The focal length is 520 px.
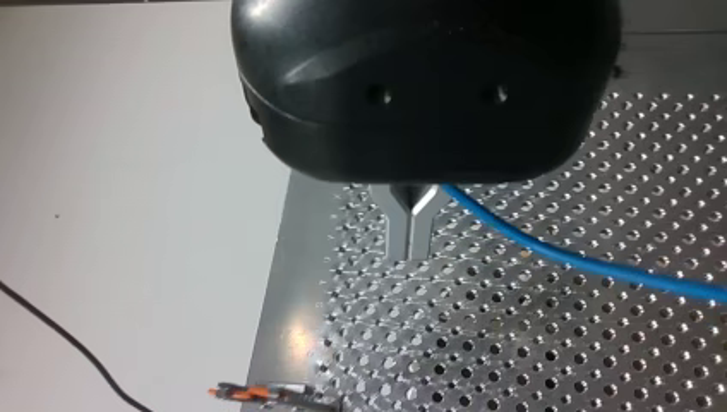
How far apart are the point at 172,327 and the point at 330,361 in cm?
15.3

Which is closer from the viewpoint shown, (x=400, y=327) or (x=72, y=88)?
(x=400, y=327)

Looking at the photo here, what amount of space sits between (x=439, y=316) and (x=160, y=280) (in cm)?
26.0

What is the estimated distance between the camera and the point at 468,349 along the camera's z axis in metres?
0.40

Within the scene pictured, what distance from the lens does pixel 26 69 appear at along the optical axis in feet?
2.08

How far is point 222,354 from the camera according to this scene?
442 mm

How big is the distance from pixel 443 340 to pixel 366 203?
0.14 m

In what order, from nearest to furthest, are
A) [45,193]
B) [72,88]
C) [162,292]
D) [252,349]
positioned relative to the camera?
[252,349] → [162,292] → [45,193] → [72,88]

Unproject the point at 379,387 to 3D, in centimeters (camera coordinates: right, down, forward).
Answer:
(0.8, 12.6, 39.7)

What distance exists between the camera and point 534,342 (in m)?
0.39

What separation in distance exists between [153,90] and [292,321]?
32.9cm

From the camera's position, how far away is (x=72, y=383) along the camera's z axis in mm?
461

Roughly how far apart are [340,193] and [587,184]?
0.21 meters

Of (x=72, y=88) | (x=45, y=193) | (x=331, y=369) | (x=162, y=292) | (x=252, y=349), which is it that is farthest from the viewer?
(x=72, y=88)

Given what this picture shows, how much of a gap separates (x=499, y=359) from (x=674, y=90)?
10.91 inches

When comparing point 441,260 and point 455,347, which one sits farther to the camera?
point 441,260

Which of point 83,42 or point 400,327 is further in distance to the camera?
point 83,42

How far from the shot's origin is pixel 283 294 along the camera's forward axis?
17.32 inches

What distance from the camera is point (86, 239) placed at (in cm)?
51.6

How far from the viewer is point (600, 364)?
0.38m

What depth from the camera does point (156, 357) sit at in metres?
0.45

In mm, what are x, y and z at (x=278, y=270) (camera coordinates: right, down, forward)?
(-78, 42, 449)

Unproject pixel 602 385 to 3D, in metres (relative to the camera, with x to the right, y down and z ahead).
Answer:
(0.166, 0.116, 0.373)
